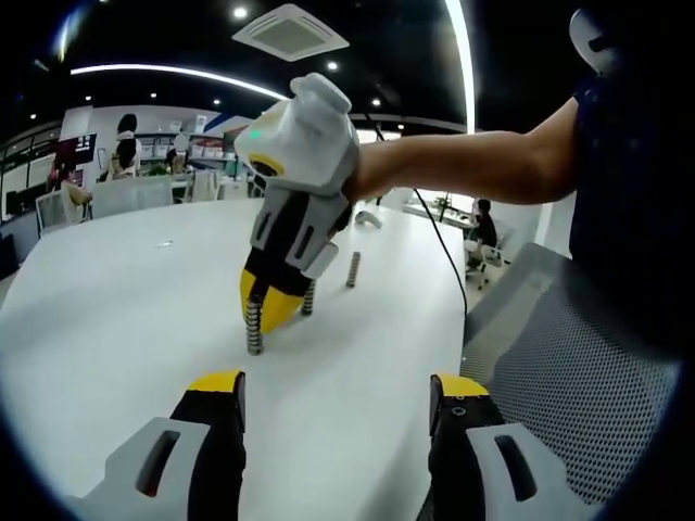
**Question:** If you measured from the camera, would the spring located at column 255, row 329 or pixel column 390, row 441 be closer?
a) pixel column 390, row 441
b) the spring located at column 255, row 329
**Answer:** a

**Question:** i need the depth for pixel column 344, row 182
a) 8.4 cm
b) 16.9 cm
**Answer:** b

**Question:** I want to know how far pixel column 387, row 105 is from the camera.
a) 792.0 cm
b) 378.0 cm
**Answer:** b

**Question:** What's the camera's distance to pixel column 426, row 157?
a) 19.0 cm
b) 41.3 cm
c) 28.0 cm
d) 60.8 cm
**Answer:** a

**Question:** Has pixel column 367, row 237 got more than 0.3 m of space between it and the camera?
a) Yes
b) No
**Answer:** a

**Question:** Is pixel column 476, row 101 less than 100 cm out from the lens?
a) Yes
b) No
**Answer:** b

